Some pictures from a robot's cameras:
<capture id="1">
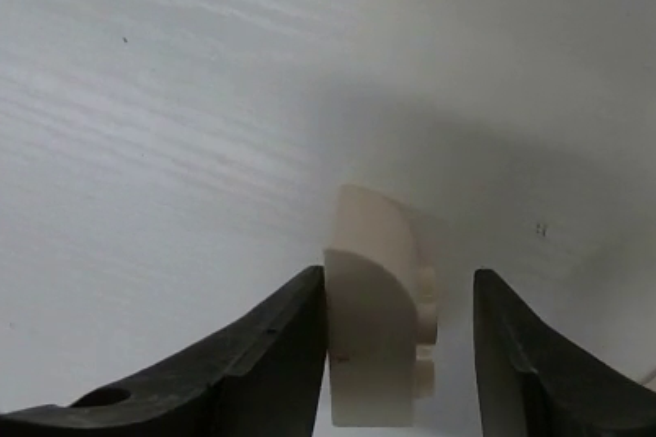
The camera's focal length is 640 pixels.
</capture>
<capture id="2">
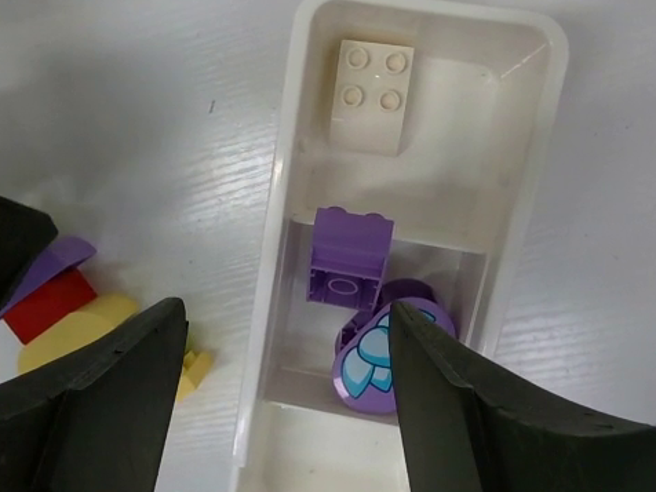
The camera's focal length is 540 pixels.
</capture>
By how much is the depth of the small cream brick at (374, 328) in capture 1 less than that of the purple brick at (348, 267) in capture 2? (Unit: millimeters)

86 millimeters.

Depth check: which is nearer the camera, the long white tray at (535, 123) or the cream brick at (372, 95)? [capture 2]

The long white tray.

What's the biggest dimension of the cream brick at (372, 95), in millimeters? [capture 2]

48 millimeters.

